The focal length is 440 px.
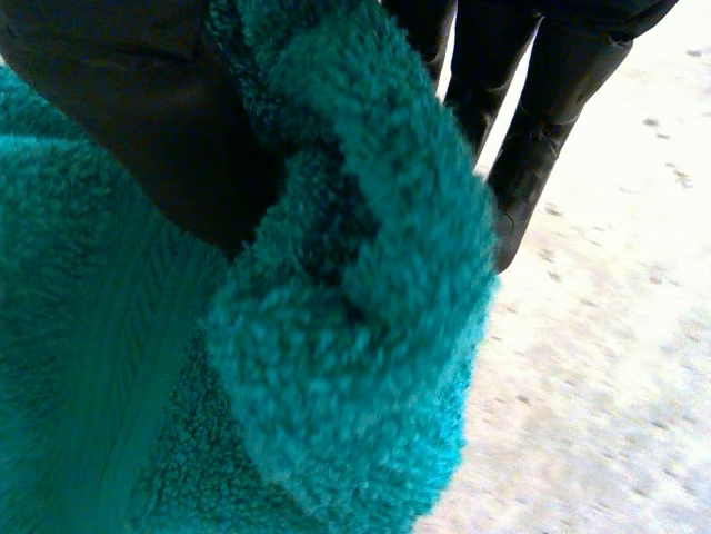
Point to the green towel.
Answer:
(334,335)

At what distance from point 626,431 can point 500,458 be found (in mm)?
139

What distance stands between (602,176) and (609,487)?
34.3 cm

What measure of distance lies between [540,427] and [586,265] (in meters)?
0.187

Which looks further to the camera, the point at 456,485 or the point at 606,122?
the point at 606,122

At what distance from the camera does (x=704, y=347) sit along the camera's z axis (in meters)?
0.478

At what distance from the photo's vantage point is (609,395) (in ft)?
1.524

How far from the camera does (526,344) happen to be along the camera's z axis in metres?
0.474

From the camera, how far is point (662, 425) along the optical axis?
18.08 inches

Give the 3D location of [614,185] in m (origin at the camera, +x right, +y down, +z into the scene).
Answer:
(0.312, -0.093, 0.515)

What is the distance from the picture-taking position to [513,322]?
479 mm

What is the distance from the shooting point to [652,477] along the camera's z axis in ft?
1.468

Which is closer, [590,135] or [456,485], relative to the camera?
[456,485]

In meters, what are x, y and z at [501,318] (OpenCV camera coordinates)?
(0.164, 0.061, 0.479)

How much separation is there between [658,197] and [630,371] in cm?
20.9

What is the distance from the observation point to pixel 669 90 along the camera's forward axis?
544 mm

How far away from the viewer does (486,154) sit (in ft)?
1.714
